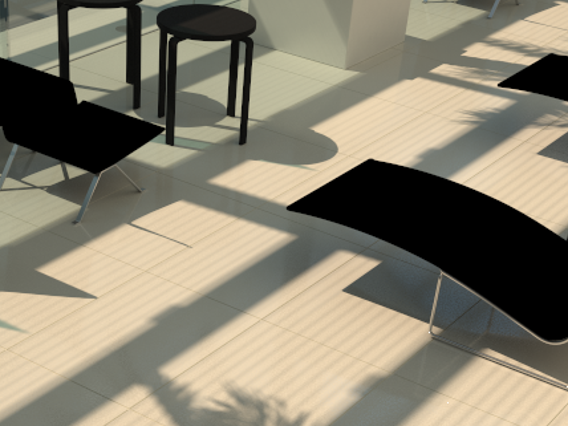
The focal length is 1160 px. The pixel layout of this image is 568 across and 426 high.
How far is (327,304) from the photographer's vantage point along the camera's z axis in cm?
662

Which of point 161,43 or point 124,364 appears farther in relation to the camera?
point 161,43

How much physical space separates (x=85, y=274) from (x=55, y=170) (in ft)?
4.73

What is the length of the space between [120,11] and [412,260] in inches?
165

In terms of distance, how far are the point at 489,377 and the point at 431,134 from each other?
10.7 feet

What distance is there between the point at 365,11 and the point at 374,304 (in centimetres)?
406

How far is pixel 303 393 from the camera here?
578cm

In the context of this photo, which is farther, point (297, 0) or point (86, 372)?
point (297, 0)

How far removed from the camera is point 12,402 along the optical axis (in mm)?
5493

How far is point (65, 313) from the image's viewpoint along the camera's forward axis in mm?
6291

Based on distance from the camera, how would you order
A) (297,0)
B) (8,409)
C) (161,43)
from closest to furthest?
(8,409) < (161,43) < (297,0)

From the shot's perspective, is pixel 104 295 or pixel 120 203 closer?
pixel 104 295

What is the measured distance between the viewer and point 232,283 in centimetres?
675

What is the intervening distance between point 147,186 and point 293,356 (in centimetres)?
219

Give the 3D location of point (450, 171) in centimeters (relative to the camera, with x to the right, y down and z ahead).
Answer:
(114, -26, 844)

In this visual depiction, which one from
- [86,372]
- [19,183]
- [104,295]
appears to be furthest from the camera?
[19,183]

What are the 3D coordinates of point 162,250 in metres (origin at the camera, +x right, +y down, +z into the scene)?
(-0.72, 0.21, 7.05)

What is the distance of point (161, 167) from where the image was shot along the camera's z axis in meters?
8.12

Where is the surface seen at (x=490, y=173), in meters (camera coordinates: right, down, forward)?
(1.42, -0.25, 8.47)

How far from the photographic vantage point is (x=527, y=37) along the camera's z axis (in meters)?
11.3

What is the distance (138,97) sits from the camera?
9.03 m

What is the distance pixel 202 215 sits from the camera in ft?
24.7

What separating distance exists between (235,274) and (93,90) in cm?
301
